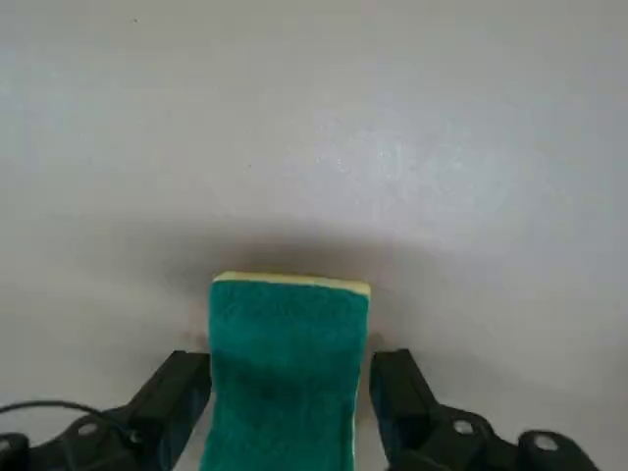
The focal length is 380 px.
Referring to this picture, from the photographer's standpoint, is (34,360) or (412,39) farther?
(34,360)

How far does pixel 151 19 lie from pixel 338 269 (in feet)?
0.484

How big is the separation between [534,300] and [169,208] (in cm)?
17.8

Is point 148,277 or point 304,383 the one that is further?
point 148,277

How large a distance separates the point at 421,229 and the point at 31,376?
21.0 centimetres

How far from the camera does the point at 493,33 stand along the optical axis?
168 mm

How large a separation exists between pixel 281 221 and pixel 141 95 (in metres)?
0.090

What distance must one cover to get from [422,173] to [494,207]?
36 mm

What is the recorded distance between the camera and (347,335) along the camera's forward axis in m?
0.155

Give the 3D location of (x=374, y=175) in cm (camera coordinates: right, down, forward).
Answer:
(2.6, -3.0, 17.6)

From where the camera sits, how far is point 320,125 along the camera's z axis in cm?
17.6

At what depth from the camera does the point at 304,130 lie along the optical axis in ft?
0.578

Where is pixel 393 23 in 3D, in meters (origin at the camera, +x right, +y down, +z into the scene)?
(0.035, -0.098, 0.171)

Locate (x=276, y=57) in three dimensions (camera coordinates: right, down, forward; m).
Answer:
(-0.019, -0.084, 0.175)

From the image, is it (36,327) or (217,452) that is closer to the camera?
(217,452)

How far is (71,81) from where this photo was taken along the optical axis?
0.597ft

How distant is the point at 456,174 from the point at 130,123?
156 mm

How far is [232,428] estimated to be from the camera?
15.9cm

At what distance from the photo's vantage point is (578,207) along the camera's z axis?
171 millimetres

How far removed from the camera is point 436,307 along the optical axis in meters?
0.178

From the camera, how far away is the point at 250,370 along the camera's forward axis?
158 millimetres
